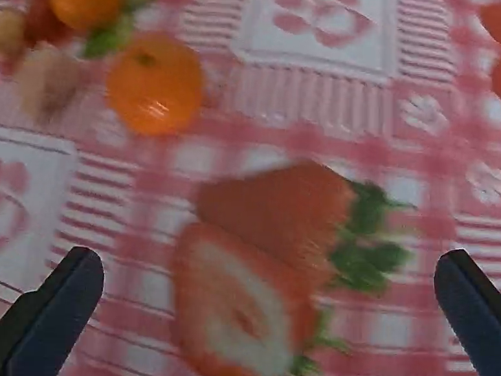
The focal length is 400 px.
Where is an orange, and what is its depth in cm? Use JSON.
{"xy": [156, 83], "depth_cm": 13.5}
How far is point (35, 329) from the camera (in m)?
0.066
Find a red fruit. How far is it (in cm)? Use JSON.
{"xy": [246, 314], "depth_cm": 12.5}
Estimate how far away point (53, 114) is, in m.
0.163
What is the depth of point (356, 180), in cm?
14.6
